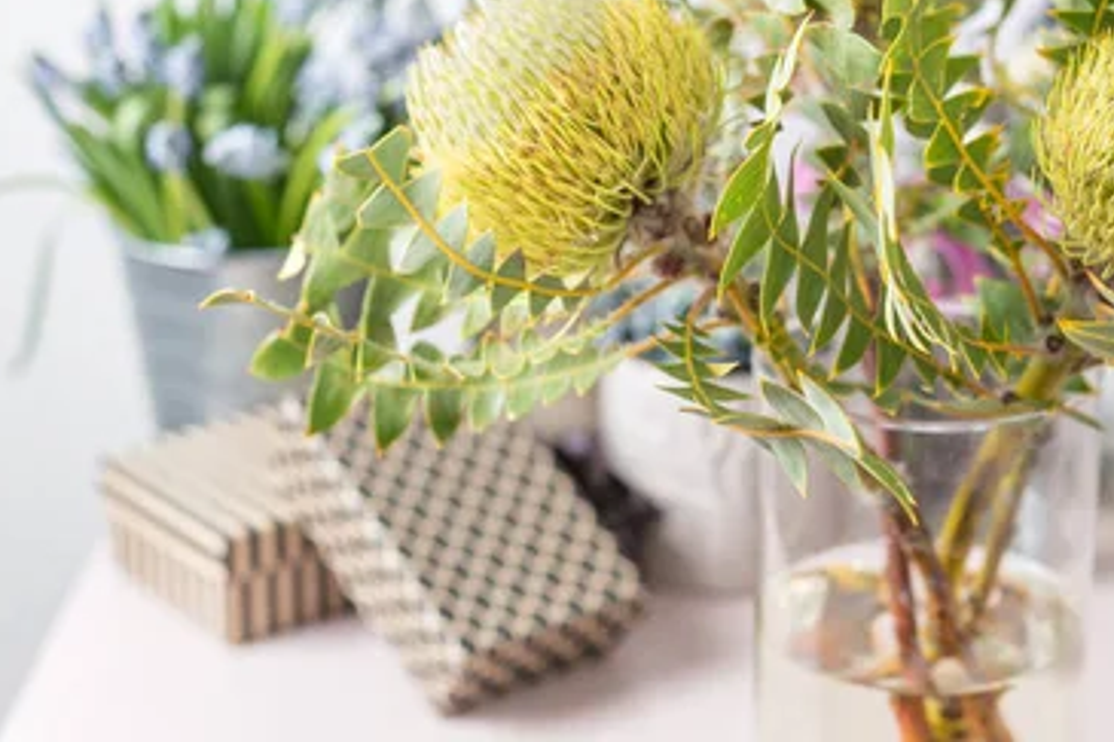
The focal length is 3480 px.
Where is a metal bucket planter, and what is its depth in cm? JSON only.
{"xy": [202, 334], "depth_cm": 164.8}
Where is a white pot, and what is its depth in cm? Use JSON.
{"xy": [682, 480], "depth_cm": 153.5}
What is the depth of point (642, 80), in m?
1.133
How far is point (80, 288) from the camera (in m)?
1.915
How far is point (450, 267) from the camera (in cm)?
116.1
